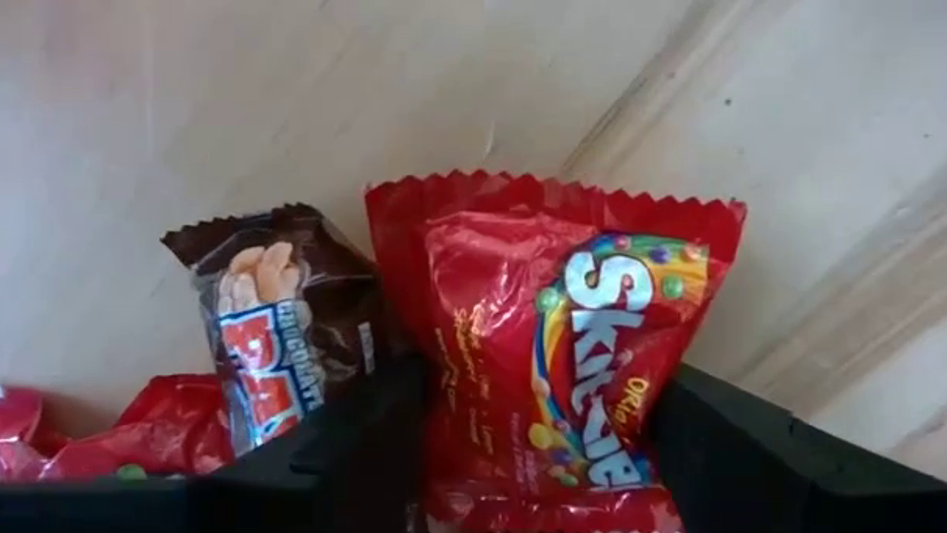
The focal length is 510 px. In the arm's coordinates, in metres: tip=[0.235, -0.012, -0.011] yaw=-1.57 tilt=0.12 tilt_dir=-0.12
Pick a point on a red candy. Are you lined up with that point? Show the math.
Red candy: at (569, 336)
Where the gripper would land: (535, 374)
Gap right in the image ≈ 0.003 m
Gap up in the image ≈ 0.016 m
Image right, in the arm's axes = (cos(yaw), sin(yaw)) = (cos(-1.57), sin(-1.57)) = (0.001, -1.000)
Image up, in the arm's axes = (-sin(yaw), cos(yaw)) = (1.000, 0.001)
Move = gap right × image right + gap up × image up = 0.003 × (0.001, -1.000) + 0.016 × (1.000, 0.001) = (0.016, -0.003) m
Goal = tip + move = (0.235, -0.012) + (0.016, -0.003) = (0.251, -0.015) m
Length of the move = √(0.016² + (-0.003)²) = 0.016 m
Lined up (within 0.02 m)? 0.016 < 0.02, so yes
